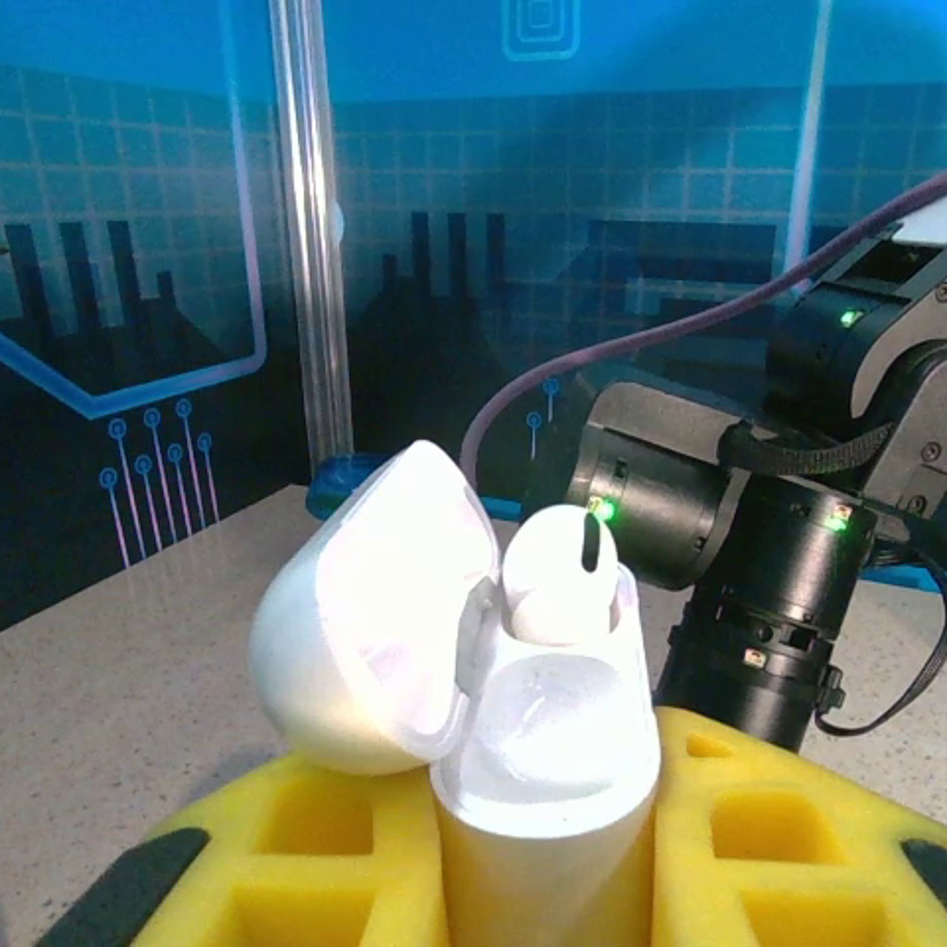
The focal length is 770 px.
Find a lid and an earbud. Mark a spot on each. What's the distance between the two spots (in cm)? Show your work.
Lid: pixel (364, 620), depth ≈ 6.6 cm
Earbud: pixel (561, 571), depth ≈ 9.1 cm
Offset across the image ≈ 1.8 cm
Depth offset = 9.1 − 6.6 = 2.5 cm
Straight-line distance = √(offset across the image² + depth offset²) = √(1.8² + 2.5²) = 3.1 cm
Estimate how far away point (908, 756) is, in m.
0.46
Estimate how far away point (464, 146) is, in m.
0.75
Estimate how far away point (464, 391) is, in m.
0.84
